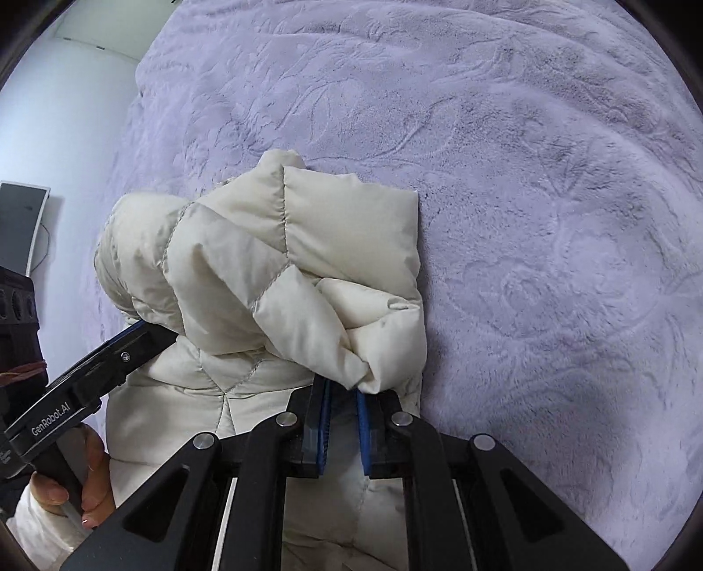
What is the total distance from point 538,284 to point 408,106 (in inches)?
4.25

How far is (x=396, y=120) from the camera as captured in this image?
11.5 cm

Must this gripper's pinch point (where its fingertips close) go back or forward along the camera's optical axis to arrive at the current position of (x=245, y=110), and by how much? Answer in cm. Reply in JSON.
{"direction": "forward", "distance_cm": 5.3}

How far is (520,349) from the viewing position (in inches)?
3.11

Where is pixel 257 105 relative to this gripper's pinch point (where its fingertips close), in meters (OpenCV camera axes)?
(-0.075, -0.197, 0.045)

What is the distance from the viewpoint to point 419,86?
0.360 feet

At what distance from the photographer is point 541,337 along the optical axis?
75 mm

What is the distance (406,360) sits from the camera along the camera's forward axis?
94 millimetres

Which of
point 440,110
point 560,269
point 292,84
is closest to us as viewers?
point 560,269

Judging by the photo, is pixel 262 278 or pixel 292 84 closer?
pixel 262 278

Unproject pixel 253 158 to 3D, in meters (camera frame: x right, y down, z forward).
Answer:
(-0.066, -0.100, 0.166)

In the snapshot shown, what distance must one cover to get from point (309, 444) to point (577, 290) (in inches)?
4.06

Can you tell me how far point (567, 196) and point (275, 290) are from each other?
12.0cm

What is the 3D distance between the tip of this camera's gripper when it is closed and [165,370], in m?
0.113

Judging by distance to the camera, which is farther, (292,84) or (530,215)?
(292,84)

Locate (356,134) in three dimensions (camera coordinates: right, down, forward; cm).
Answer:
(0.6, -8.8, 12.6)

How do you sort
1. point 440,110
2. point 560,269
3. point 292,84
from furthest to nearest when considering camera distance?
point 292,84 > point 440,110 > point 560,269

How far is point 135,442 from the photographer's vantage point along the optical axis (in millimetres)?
121

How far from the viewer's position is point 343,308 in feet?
0.346

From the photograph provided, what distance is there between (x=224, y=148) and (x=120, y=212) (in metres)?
0.122

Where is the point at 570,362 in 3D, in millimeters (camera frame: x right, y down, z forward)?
(80, 23, 69)

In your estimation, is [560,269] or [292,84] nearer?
[560,269]

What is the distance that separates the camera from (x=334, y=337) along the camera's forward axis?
0.094 meters

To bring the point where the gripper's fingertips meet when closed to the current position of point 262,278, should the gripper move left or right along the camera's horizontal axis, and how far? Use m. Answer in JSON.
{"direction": "left", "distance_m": 0.030}

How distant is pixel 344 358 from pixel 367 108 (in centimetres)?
13.3

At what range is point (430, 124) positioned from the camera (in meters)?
0.105

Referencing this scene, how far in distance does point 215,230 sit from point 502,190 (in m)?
0.112
